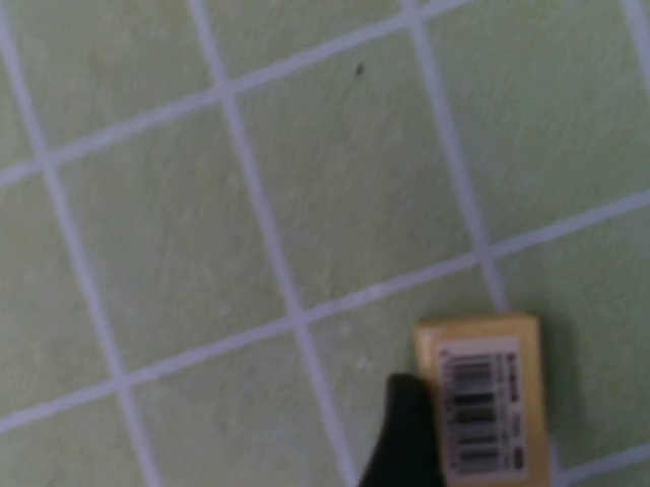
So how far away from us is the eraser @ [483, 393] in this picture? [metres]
approx. 0.121 meters
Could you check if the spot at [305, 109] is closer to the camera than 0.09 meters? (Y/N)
N
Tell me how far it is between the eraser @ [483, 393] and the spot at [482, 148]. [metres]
approx. 0.049 meters
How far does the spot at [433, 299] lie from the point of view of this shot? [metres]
approx. 0.127 meters
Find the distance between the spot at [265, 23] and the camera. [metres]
approx. 0.124 meters
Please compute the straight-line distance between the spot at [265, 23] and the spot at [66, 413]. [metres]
approx. 0.092 meters
